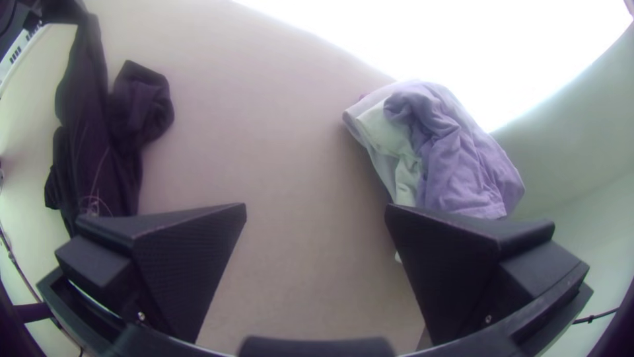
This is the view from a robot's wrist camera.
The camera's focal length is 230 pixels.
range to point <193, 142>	282 mm.
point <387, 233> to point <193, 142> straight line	318 mm.
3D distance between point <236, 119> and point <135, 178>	175 mm.
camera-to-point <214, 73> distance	333 mm.
